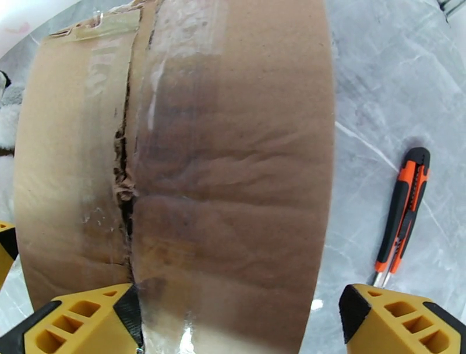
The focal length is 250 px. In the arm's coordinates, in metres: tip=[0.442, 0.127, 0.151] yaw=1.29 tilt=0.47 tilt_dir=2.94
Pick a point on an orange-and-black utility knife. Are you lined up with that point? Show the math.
Orange-and-black utility knife: at (403, 209)
Where the gripper would land: (249, 228)
Error right in the picture: about 0.163 m
Error up in the picture: about 0.014 m
Picture right, in the arm's axes = (cos(yaw), sin(yaw)) = (cos(1.29), sin(1.29)) = (0.277, 0.961)
Picture up, in the arm's axes = (-sin(yaw), cos(yaw)) = (-0.961, 0.277)
Move = error right * picture right + error up * picture up = 0.163 * (0.277, 0.961) + 0.014 * (-0.961, 0.277) = (0.032, 0.161) m
Goal = tip + move = (0.442, 0.127) + (0.032, 0.161) = (0.474, 0.288) m
Length of the move = sqrt(0.032^2 + 0.161^2) = 0.164 m
Lined up (within 0.02 m)? 0.164 >= 0.02, so no
